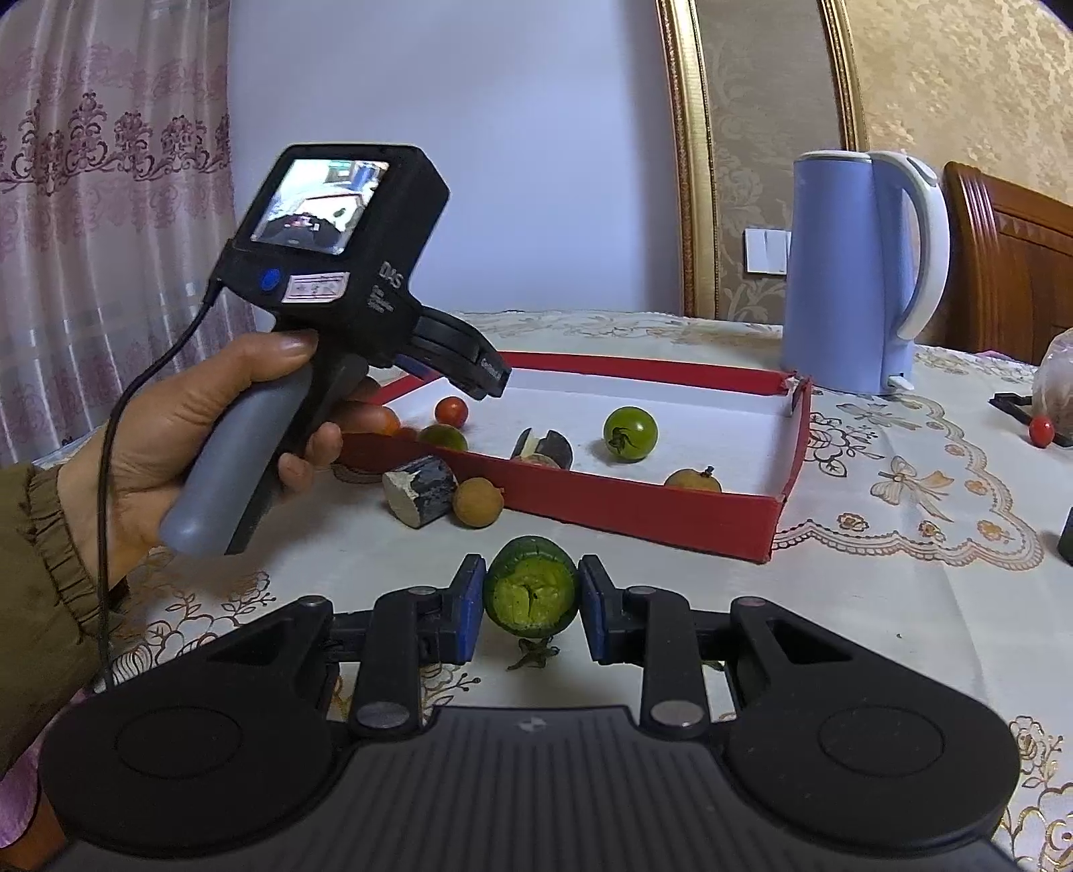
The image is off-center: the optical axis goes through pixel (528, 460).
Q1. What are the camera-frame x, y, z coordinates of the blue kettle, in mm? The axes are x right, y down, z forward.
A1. (305, -127, 380)

